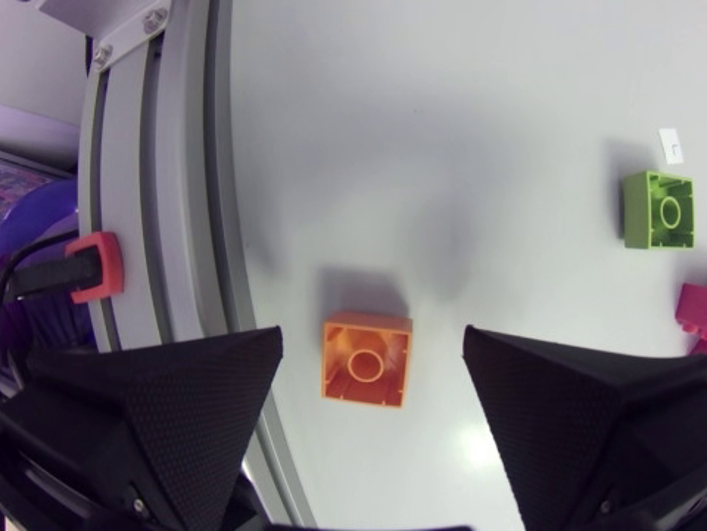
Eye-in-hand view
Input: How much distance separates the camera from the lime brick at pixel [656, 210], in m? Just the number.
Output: 0.093
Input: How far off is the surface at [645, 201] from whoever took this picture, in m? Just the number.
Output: 0.092
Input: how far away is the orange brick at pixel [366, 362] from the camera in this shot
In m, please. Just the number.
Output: 0.124
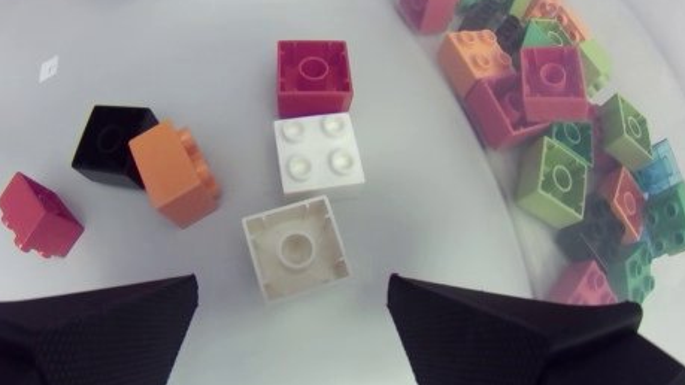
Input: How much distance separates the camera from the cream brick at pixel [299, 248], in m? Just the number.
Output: 0.118
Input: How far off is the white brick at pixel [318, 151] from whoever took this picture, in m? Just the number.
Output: 0.131
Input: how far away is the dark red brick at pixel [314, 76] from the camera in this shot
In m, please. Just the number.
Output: 0.150
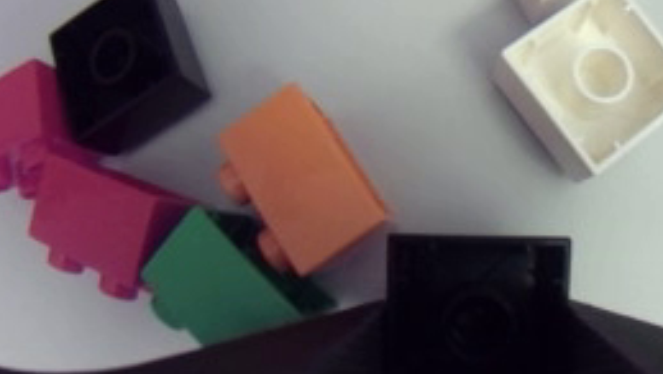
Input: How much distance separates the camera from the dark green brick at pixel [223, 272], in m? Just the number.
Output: 0.109
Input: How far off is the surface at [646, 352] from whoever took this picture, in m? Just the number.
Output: 0.060
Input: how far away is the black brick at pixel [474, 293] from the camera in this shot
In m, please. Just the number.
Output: 0.092
